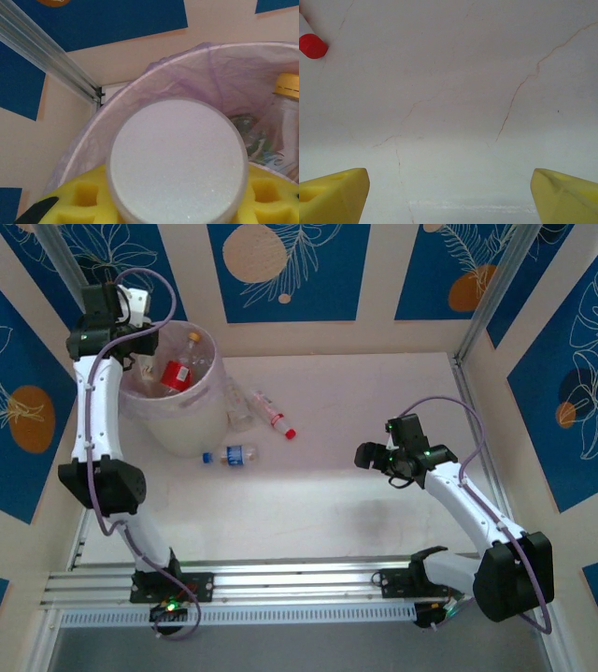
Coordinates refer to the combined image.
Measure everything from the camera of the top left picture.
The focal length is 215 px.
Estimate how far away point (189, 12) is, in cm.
36.8
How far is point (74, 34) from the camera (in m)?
0.383
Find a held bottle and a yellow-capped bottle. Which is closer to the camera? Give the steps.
Held bottle: at (176, 153), depth ≈ 6.2 cm
Yellow-capped bottle: at (296, 127), depth ≈ 16.7 cm
Comparison: 6.2 < 16.7
Closer to the camera: held bottle
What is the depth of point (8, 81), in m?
0.321
